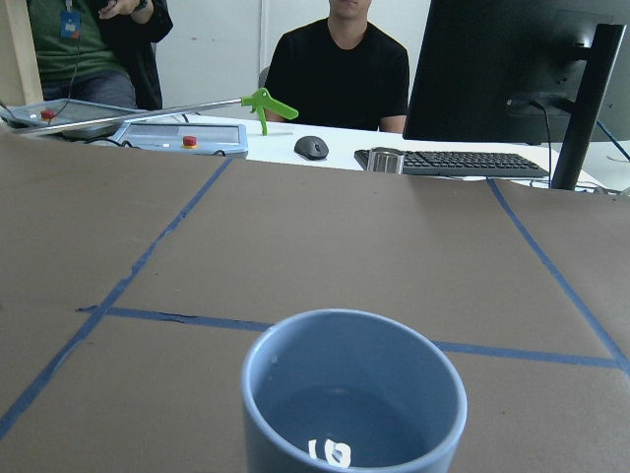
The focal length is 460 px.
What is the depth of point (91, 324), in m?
0.334
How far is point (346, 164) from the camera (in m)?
1.061
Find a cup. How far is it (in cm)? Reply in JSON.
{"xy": [348, 391], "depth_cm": 20.6}
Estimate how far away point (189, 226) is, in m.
0.492
